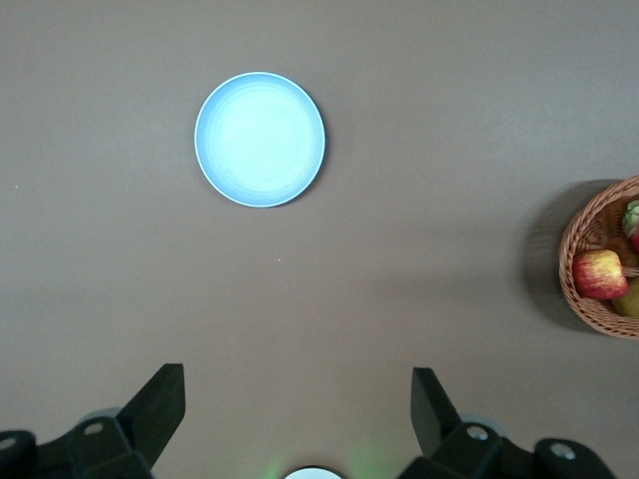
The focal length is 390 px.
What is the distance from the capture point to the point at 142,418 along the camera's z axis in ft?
0.382

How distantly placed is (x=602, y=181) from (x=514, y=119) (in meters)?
0.169

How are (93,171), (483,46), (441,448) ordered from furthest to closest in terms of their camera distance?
(93,171) > (483,46) > (441,448)

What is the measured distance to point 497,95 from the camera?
581mm

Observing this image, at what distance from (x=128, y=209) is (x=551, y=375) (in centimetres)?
76.2

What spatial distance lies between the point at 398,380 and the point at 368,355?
0.069 m

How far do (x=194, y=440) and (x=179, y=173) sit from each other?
1.575 feet

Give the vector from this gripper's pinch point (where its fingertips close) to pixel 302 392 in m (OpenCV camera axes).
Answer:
(-0.026, 0.198, 0.511)

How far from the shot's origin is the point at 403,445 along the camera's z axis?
0.682m

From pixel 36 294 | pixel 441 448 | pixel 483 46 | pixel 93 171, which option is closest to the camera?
pixel 441 448

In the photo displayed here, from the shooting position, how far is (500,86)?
57.9cm

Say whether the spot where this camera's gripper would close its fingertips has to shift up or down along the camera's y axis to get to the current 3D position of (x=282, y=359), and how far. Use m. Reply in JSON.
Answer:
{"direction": "down", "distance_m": 0.138}

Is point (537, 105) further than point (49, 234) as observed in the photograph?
No

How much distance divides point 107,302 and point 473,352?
633 mm

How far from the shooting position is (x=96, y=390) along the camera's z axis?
2.277 ft

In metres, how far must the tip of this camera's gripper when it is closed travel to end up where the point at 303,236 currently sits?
0.472

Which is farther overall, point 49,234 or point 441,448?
point 49,234

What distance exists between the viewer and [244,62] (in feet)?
1.934

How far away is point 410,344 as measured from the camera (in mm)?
652

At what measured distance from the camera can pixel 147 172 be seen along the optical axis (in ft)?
2.050

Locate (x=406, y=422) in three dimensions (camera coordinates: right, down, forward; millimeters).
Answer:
(148, 314, 675)

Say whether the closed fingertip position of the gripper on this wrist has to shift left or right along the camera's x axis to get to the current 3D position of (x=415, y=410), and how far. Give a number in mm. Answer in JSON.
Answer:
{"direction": "right", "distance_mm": 45}

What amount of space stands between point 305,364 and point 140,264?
32.8cm

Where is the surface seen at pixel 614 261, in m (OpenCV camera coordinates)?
(0.408, 0.025, 0.536)

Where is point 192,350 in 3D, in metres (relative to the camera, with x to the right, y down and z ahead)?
(-0.228, 0.187, 0.673)

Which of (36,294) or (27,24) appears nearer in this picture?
(27,24)

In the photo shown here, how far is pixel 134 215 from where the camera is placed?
25.12 inches
